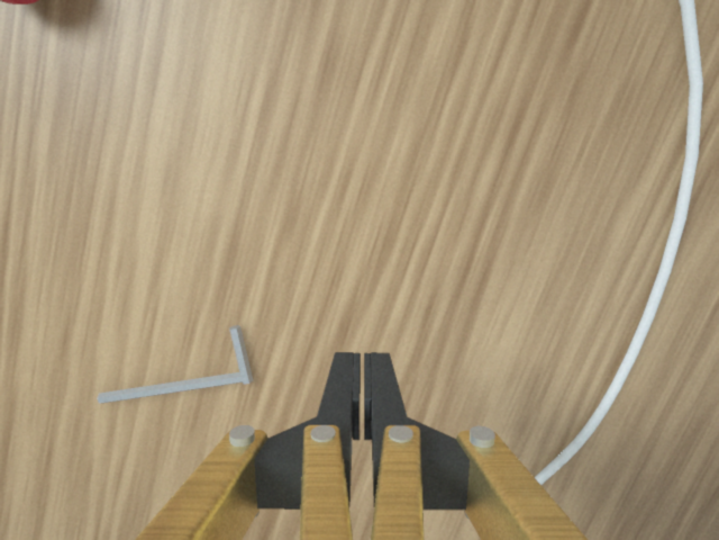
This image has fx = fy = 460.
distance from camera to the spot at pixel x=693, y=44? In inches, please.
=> 6.9in
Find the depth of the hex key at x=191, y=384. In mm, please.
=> 206mm
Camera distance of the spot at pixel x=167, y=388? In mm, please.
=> 206mm
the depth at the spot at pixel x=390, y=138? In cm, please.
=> 18.6cm
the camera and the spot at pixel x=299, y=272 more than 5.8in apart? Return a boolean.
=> True
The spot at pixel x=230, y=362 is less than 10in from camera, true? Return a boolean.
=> True
